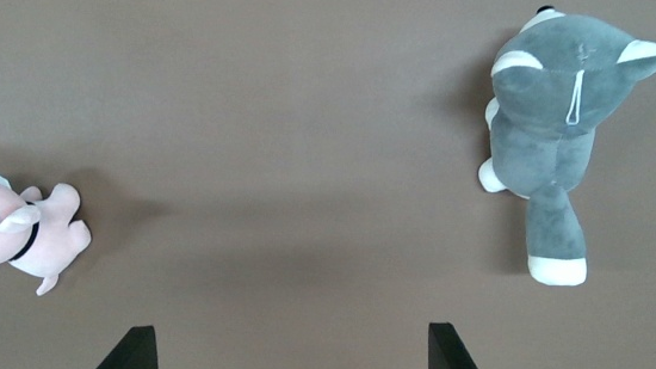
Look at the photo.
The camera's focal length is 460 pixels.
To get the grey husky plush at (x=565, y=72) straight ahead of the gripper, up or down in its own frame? up
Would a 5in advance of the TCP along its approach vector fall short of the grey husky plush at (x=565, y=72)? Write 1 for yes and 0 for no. 1
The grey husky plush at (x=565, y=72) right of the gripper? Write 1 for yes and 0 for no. 1
